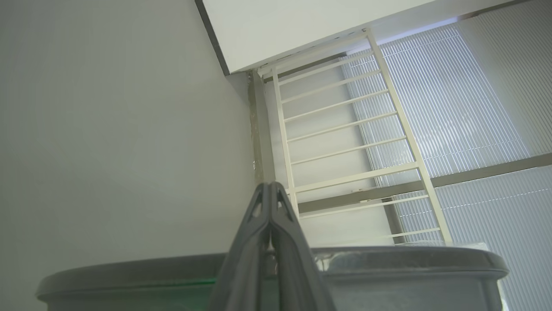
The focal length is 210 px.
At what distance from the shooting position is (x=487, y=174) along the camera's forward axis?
1115 mm
